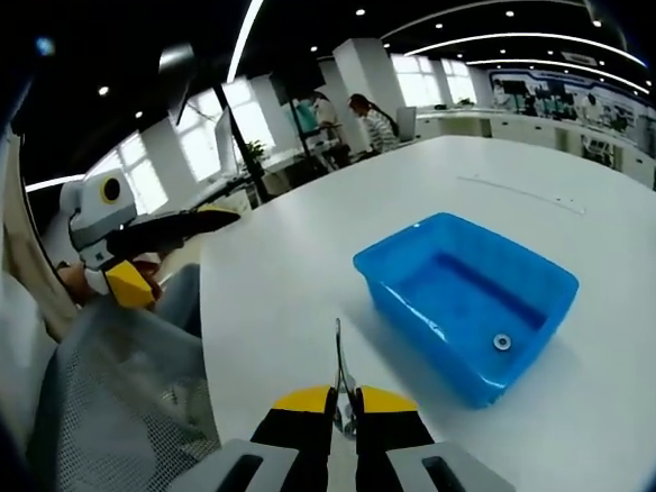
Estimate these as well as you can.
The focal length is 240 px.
<question>Give me the range from the camera to pixel (310, 198).</question>
<answer>0.619 meters</answer>
<question>Estimate the distance between the camera and pixel (415, 183).</question>
<answer>0.491 meters</answer>
<question>Compute the norm of the vector from pixel (166, 145) to pixel (444, 306).</question>
<answer>4.485 meters</answer>
<question>depth of pixel (444, 306)</question>
<answer>0.194 meters</answer>
<question>How far back from the lens is pixel (260, 402)?</question>
<answer>0.167 meters</answer>
<question>distance camera pixel (166, 145)</question>
<answer>3.112 meters</answer>
